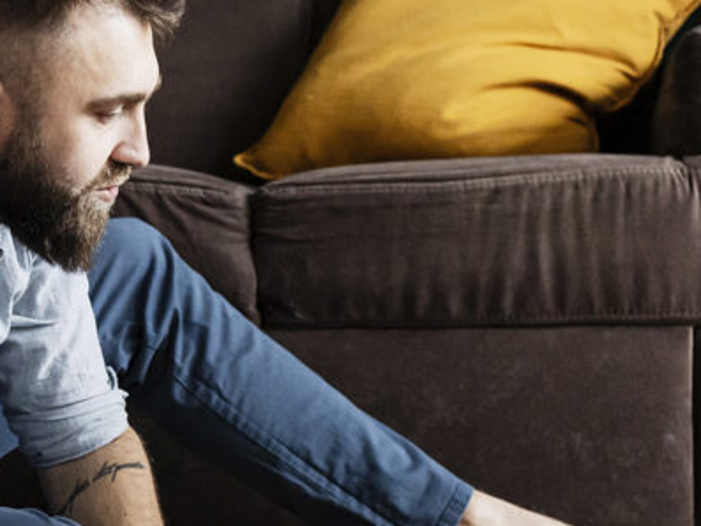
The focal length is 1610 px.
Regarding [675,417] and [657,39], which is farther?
[657,39]

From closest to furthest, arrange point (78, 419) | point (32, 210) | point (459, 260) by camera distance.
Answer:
point (32, 210)
point (78, 419)
point (459, 260)

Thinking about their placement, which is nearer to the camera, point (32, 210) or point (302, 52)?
point (32, 210)

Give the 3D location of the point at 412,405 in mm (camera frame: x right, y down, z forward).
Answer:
(77, 177, 2017)

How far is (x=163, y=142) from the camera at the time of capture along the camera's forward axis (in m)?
2.74

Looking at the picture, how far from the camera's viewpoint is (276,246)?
2027 mm

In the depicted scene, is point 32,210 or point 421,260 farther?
point 421,260

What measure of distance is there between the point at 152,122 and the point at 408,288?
0.88 meters

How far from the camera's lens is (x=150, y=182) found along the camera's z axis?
2047 mm

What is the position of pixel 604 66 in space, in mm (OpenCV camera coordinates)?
(397, -307, 2485)

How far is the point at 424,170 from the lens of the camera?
2075 mm

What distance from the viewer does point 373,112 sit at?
2.45 meters

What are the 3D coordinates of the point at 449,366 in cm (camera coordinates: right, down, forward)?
(12, 13, 202)

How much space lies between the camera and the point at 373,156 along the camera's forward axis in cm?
247

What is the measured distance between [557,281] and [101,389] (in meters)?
0.68

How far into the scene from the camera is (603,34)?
2.50m

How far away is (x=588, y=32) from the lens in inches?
98.1

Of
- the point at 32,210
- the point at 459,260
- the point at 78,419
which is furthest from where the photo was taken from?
the point at 459,260

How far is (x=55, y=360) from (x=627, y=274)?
0.79 meters

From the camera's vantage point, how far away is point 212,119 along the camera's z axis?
2761mm

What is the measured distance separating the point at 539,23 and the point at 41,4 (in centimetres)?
138

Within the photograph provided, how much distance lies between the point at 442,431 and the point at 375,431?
29cm

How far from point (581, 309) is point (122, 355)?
60 cm
